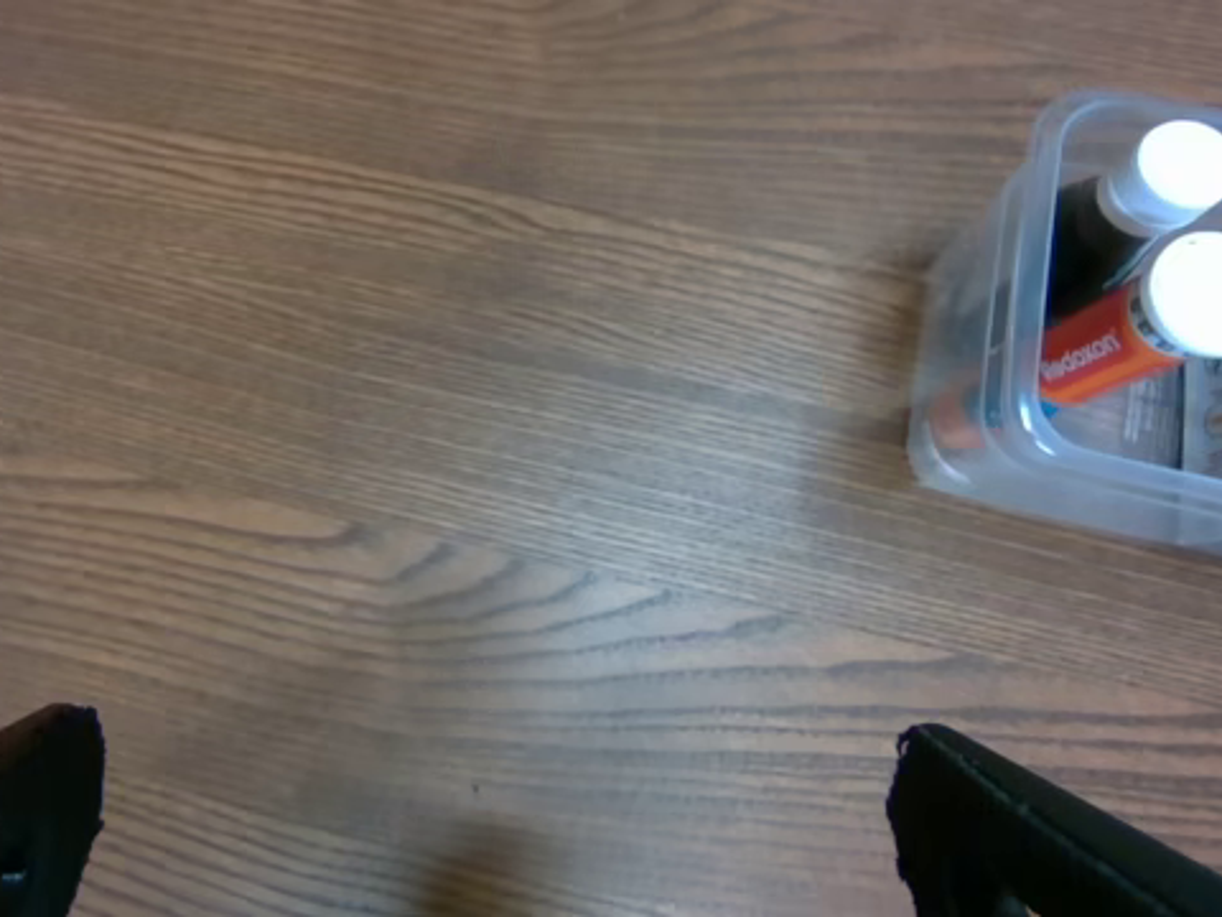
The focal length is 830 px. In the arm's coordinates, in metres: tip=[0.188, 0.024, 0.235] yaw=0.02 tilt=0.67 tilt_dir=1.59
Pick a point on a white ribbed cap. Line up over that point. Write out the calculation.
White ribbed cap: at (1172, 179)
Going straight down, the gripper lands at: (494, 672)
Error right in the image ≈ 0.206 m
Error up in the image ≈ 0.151 m
Image right, in the arm's axes = (cos(yaw), sin(yaw)) = (cos(0.02), sin(0.02)) = (1.000, 0.020)
Image up, in the arm's axes = (-sin(yaw), cos(yaw)) = (-0.020, 1.000)
Move = error right · image right + error up · image up = 0.206 · (1.000, 0.020) + 0.151 · (-0.020, 1.000) = (0.203, 0.155) m
New position = tip + move = (0.188, 0.024) + (0.203, 0.155) = (0.391, 0.179) m
Distance to move = √(0.203² + 0.155²) = 0.255 m
Lined up already (within 0.02 m)? 0.255 ≥ 0.02, so no
